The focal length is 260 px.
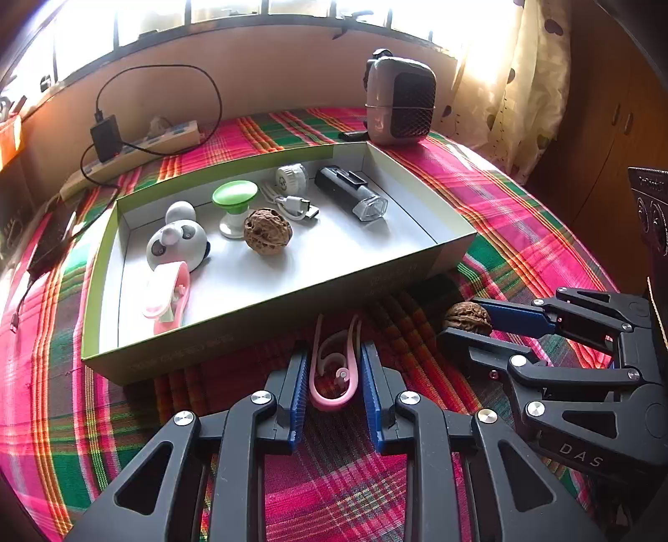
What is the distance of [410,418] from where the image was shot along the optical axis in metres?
0.07

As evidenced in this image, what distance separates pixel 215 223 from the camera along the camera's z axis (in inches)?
7.23

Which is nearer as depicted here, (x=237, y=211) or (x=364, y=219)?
(x=237, y=211)

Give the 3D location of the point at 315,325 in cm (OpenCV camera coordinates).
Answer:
(-1.0, 2.3, 13.8)

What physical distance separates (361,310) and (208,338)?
8.4 cm

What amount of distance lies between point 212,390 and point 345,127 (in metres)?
0.41

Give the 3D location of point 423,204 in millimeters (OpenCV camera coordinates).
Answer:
(71, -63, 190)

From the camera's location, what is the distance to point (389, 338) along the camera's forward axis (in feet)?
0.45

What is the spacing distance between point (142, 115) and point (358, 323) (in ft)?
1.65

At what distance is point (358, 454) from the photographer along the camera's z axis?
0.324 feet

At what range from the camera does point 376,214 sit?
19.7 centimetres

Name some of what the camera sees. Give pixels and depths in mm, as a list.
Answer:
- box [455, 246]: 150 mm

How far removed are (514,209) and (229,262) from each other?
12.58 inches

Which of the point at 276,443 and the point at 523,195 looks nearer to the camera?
the point at 276,443

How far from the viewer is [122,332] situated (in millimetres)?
117

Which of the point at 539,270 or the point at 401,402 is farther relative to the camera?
the point at 539,270

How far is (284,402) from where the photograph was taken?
76mm

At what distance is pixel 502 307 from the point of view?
0.415ft
